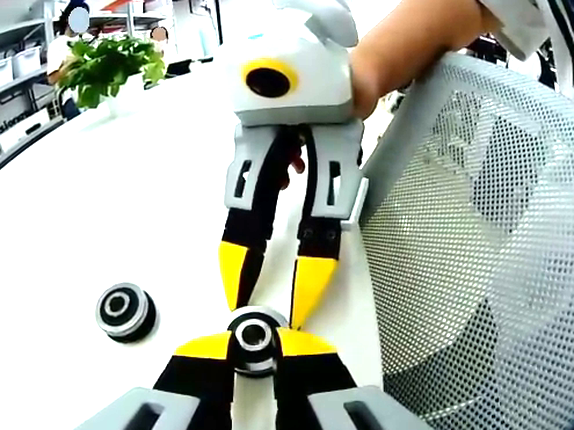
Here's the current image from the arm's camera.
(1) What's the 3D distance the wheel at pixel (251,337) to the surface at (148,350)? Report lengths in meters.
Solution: 0.074 meters.
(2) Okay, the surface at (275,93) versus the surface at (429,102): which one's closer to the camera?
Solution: The surface at (275,93).
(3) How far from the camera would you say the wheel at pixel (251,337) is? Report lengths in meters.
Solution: 0.122 meters.
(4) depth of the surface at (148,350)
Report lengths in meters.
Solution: 0.123 meters.
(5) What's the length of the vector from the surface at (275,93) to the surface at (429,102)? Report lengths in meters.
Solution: 0.176 meters.
